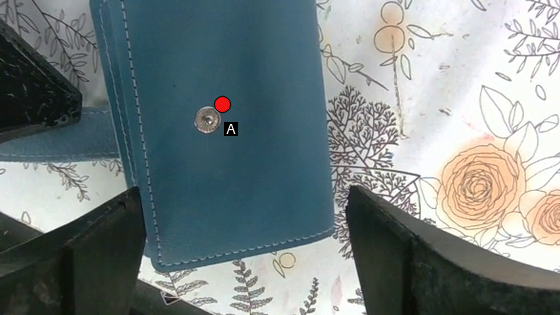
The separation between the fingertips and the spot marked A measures 3 cm.
